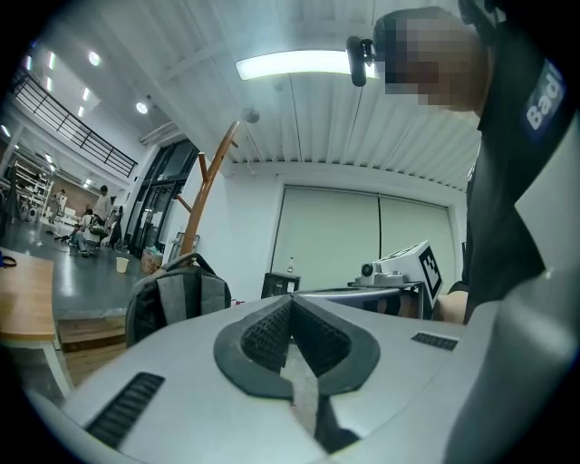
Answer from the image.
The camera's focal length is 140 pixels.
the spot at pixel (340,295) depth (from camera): 10.9 cm
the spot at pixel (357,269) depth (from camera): 192.0 cm
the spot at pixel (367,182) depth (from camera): 198.6 cm
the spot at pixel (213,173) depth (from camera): 40.7 cm
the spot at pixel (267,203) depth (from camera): 222.9 cm
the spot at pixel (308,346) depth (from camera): 8.2 cm
